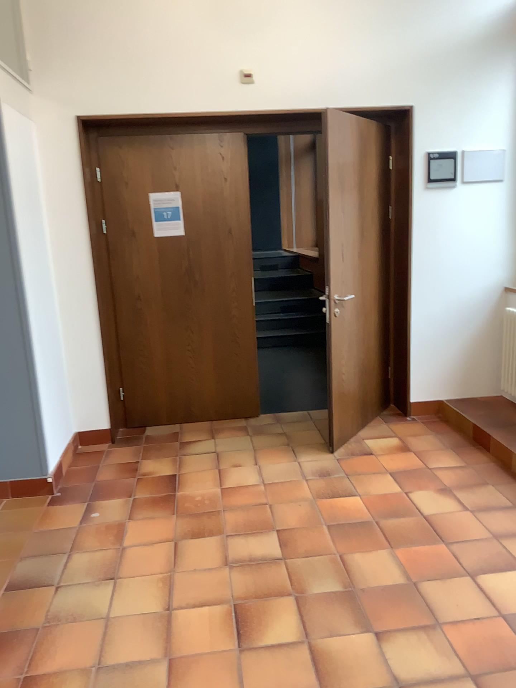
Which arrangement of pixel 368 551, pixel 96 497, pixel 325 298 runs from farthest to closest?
pixel 325 298 → pixel 96 497 → pixel 368 551

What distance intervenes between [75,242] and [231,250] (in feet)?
3.55

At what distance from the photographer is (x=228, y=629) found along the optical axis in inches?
84.1

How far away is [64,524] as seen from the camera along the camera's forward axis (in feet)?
9.61

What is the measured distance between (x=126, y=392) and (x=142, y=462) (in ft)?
2.45

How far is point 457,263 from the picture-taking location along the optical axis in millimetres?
4109

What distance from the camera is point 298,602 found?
2.27m

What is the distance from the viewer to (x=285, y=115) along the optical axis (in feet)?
12.4

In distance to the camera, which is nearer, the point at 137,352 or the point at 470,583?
the point at 470,583

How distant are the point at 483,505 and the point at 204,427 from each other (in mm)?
2050

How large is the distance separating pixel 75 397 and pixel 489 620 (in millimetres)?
2841

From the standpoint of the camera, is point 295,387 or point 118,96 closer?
point 118,96

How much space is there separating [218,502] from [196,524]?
242mm

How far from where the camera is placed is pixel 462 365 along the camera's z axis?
14.0 ft

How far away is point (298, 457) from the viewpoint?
12.0 feet

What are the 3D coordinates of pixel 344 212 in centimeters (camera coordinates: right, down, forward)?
(54, -78, 356)

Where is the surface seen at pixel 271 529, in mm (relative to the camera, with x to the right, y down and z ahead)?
(72, 952, 2807)

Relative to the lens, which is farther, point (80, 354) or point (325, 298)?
point (80, 354)

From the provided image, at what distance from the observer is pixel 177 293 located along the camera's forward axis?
4172mm

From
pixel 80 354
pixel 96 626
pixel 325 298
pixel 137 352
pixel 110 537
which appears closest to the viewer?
pixel 96 626

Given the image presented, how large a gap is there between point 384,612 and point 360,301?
7.54 feet

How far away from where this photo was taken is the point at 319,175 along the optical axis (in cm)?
349

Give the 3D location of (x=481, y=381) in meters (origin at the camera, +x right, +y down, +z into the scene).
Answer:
(1.69, 0.34, 4.29)
